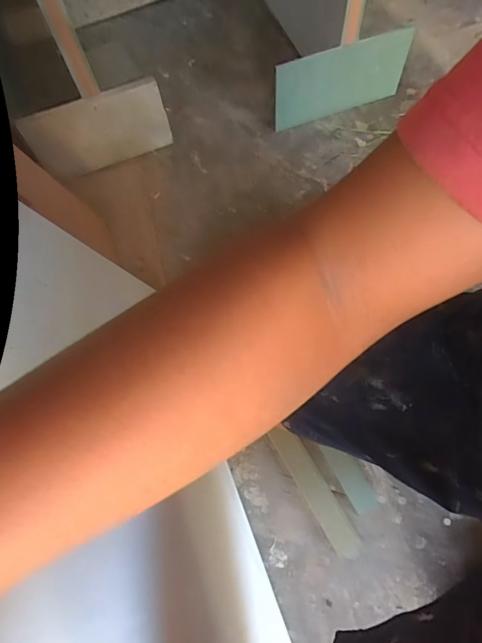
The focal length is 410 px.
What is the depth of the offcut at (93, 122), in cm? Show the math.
Edges: (32, 153), (164, 110)
Real size ~ 27.5 cm
Size in the image = sqrt((164 - 32)**2 + (153 - 110)**2) = 139 px
Distance from the camera = focal length * real size / size in the image = 410 * 27.5 / 139 = 81.1 cm
